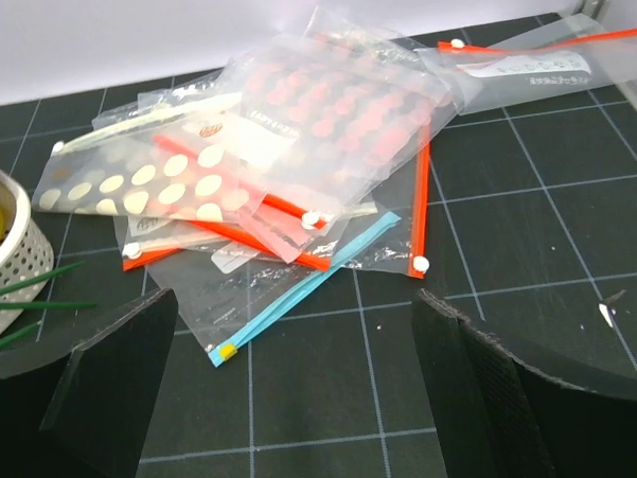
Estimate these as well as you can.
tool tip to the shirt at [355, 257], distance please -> The camera can't see the shirt from here.
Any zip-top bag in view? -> yep
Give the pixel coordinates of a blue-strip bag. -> [298, 280]
